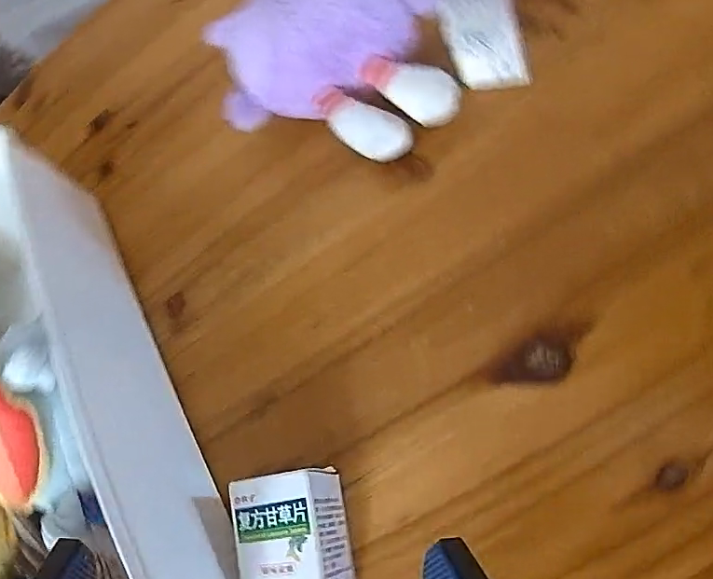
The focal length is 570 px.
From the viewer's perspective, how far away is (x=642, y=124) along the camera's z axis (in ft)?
0.835

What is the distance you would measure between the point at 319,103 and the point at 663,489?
244mm

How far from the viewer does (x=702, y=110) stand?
0.245m

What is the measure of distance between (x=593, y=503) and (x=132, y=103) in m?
0.388

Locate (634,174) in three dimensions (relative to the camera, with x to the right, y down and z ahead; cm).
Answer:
(13.3, -5.9, 24.9)

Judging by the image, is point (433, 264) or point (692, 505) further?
point (433, 264)

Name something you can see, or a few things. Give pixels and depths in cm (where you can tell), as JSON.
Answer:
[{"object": "desk", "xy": [580, 299], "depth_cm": 24.0}, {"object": "green-and-white medicine box", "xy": [295, 551], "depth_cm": 20.2}, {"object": "orange-and-blue plush", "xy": [6, 430]}, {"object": "white bin", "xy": [128, 420]}]

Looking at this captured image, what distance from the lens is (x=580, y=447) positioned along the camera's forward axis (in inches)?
8.67

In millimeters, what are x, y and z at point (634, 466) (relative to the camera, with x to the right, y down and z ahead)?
(117, 66, 210)

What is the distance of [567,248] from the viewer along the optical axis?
0.250m

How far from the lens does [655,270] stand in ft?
0.761

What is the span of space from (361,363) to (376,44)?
16.6cm

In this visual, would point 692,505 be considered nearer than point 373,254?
Yes

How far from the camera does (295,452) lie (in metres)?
0.262

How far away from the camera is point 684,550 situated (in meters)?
0.190

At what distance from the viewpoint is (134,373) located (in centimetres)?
25.9
